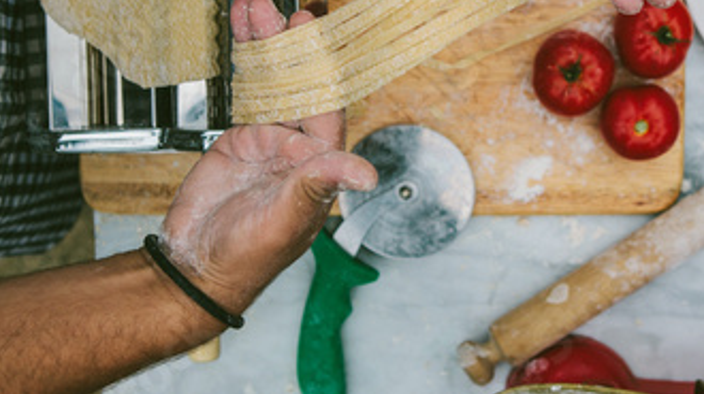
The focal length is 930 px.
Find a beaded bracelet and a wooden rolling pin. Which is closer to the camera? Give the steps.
Beaded bracelet: pixel (188, 286), depth ≈ 58.0 cm
Wooden rolling pin: pixel (685, 226), depth ≈ 71.3 cm
Compare the depths: 58.0 < 71.3
Closer to the camera: beaded bracelet
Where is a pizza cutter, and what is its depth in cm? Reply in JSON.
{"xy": [385, 231], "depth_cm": 71.1}
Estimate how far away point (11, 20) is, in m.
0.670
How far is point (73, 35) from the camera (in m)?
0.612
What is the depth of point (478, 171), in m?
0.713
